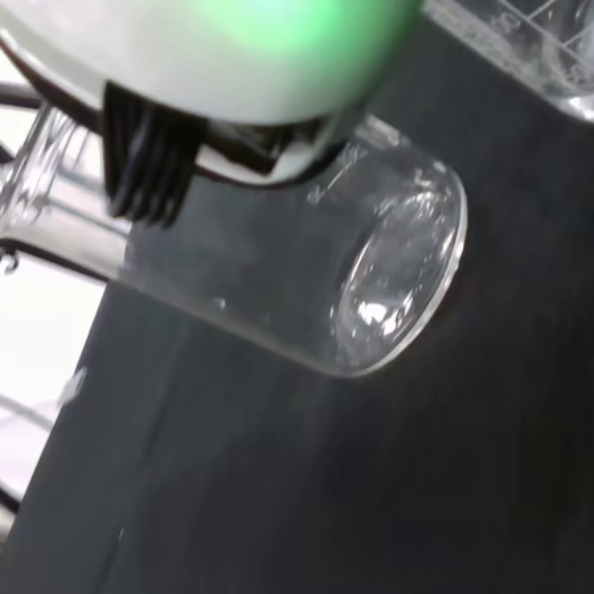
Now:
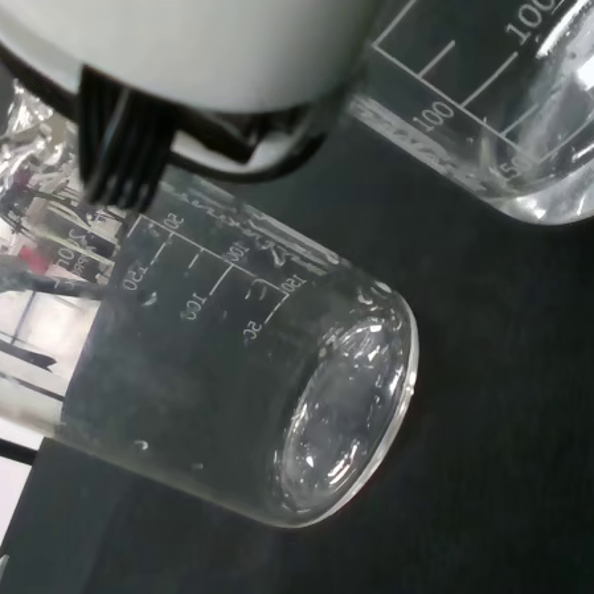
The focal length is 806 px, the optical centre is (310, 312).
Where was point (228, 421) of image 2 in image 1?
[292, 281]
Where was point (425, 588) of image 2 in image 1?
[452, 436]
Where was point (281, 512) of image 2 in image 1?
[335, 362]
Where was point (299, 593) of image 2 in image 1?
[347, 429]
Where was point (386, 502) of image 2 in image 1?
[427, 362]
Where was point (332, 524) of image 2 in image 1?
[378, 376]
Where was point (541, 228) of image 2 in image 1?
out of view
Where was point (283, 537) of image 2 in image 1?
[335, 381]
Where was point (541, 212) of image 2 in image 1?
out of view
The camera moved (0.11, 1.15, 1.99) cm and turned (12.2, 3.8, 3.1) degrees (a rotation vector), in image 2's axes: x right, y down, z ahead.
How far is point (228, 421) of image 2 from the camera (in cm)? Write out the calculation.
In image 1: (292, 281)
Lens distortion: small
With the camera's turn undone = (292, 281) rotated by (-12.2, -3.8, -3.1) degrees = (241, 457)
Shift in y = 457 - 421 = 36 px
Pixels from centre = 457 - 312 = 145 px
Depth = (focal length * move down - pixels from centre * move ahead) / shift = (806 * 1.15 - 145 * 1.99) / 36 = (926.9 - 288.55) / 36 = 638.35 / 36 = 17.7 cm
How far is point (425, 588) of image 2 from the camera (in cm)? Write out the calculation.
In image 1: (452, 436)
Lens distortion: small
With the camera's turn undone = (452, 436) rotated by (-12.2, -3.8, -3.1) degrees = (415, 611)
Shift in y = 611 - 588 = 23 px
Pixels from centre = 611 - 312 = 299 px
Depth = (focal length * move down - pixels from centre * move ahead) / shift = (806 * 1.15 - 299 * 1.99) / 23 = (926.9 - 595.01) / 23 = 331.89 / 23 = 14.4 cm
